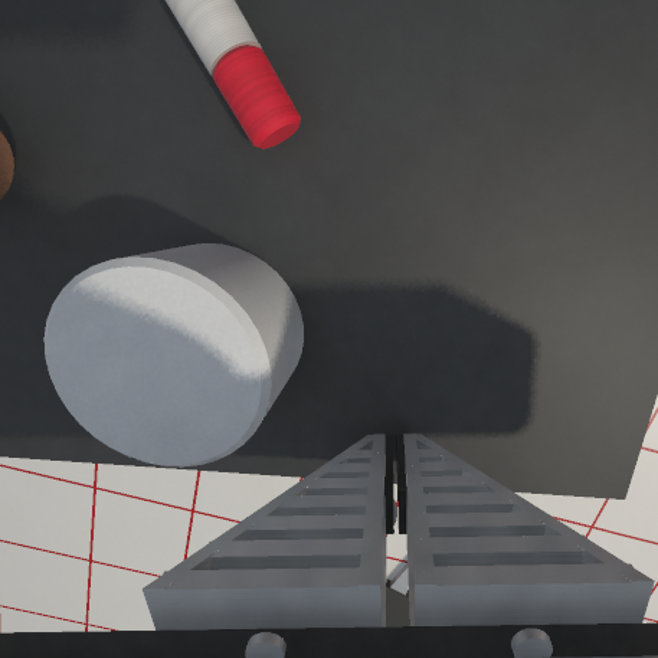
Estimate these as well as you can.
1. Let me know the depth of the cylinder at (x=174, y=350). Answer in inches. No need to be exact. Return JSON.
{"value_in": 3}
2. Move the jaws to point at the spot at pixel (x=506, y=133): how far each way, in inches? No need to be exact. Return JSON. Positive means left and up.
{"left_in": -1, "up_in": 3}
3. Verify: TCP axis passes within 2 in of the spot at pixel (x=64, y=160). Return JSON.
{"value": false}
4. Compared with the jaws, is the cylinder at (x=174, y=350) on the left or the right? Return JSON.
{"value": "left"}
5. My hand camera: how far up or down to the spot at pixel (x=136, y=231) from my aim, in inches? No need to be exact. Return JSON. Positive means up.
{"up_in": 2}
6. Does reaching the spot at pixel (x=136, y=231) mean moving the hand left or right? Return JSON.
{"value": "left"}
